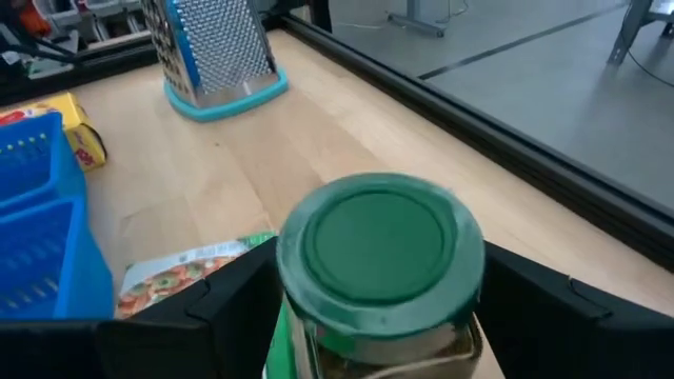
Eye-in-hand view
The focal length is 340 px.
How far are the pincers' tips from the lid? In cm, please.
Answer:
It measures 3.9 centimetres.
